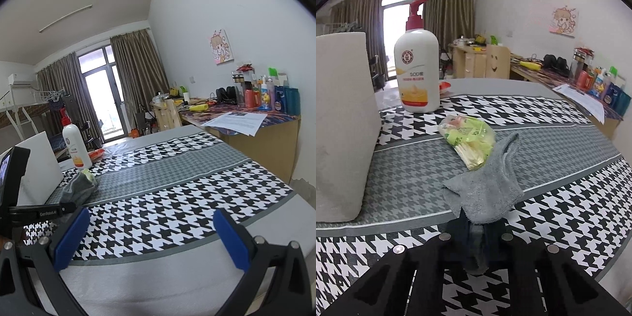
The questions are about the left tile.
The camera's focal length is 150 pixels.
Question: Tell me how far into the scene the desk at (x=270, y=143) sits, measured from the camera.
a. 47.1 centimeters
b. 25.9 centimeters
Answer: a. 47.1 centimeters

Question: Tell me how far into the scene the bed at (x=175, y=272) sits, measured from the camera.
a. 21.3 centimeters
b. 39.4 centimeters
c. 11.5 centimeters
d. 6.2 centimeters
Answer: c. 11.5 centimeters

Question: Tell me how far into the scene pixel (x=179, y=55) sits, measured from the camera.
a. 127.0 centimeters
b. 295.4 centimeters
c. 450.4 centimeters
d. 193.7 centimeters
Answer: d. 193.7 centimeters

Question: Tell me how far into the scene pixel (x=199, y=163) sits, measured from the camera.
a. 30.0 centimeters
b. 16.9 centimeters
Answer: a. 30.0 centimeters

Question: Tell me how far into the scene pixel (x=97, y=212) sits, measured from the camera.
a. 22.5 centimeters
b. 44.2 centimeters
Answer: a. 22.5 centimeters

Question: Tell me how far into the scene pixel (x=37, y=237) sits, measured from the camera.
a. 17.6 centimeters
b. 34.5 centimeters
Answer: a. 17.6 centimeters

